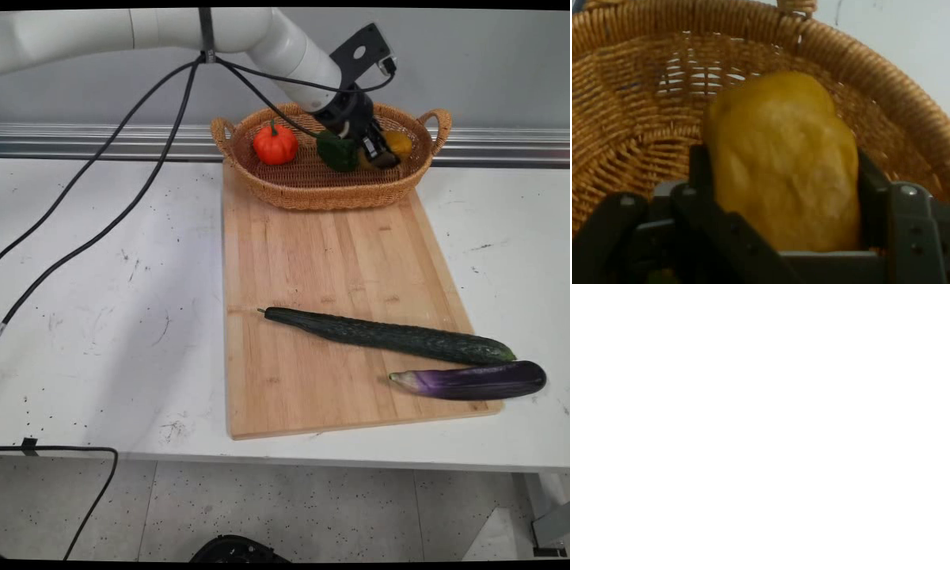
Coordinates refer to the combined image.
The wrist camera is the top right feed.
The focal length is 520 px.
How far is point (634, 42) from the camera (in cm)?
27.0
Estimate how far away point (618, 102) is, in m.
0.29
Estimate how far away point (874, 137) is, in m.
0.24
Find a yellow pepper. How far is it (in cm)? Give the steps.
Position in the image: (786, 164)
Endpoints: (712, 164), (857, 160)
Size in the image = sqrt((857 - 712)**2 + (164 - 160)**2) = 145 px
Actual size ~ 4.2 cm
Depth = focal length * actual size / size in the image = 520 * 4.2 / 145 = 15.1 cm
